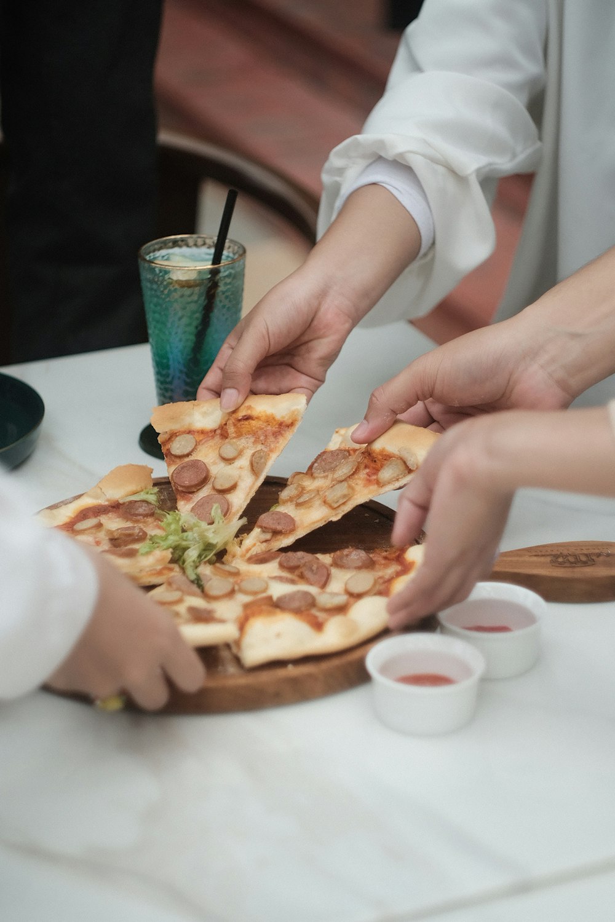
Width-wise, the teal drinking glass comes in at 7 cm.
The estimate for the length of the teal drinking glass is 17 cm.
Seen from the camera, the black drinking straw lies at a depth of 118 cm.
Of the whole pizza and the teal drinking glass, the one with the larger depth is the teal drinking glass.
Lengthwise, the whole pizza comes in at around 25 cm.
